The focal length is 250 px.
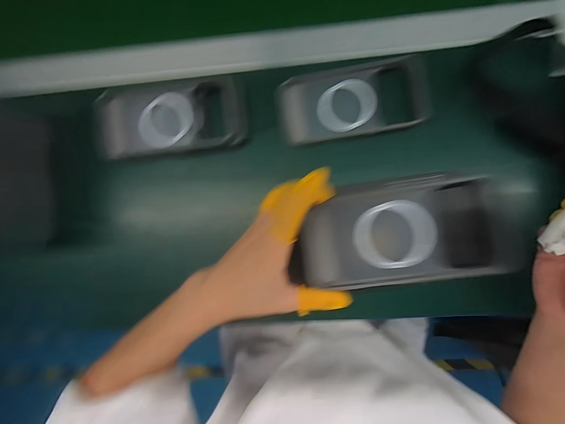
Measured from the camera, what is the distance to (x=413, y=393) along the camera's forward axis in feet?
0.687

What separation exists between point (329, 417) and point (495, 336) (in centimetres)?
27.3

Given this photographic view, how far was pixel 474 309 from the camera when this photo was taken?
33.5cm

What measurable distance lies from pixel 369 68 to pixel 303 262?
0.230m

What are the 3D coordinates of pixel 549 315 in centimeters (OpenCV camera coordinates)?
(24.4, 9.3, 22.8)

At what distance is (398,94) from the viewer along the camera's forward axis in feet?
0.902

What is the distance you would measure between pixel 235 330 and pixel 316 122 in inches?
10.64

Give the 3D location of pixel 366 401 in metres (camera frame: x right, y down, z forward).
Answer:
(0.068, 0.152, 0.202)

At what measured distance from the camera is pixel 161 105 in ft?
0.932

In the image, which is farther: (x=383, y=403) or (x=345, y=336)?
(x=345, y=336)

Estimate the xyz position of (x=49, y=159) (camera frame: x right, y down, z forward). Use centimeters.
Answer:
(-28.0, -6.4, 30.2)

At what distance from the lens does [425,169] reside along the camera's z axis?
1.079ft

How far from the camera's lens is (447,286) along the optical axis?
360 mm

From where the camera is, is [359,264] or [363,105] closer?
[359,264]

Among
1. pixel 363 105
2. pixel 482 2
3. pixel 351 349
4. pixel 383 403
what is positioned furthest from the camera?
pixel 482 2

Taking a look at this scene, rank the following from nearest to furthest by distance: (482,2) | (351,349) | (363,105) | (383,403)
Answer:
(383,403), (351,349), (363,105), (482,2)

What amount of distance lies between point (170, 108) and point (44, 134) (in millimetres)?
162

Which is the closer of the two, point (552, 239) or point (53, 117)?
point (552, 239)

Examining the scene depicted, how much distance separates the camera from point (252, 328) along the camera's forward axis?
0.327m

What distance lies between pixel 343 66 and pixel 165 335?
1.077 feet

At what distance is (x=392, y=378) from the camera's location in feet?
0.730

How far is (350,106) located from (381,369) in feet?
0.891

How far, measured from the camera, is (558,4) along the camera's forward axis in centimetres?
27.4
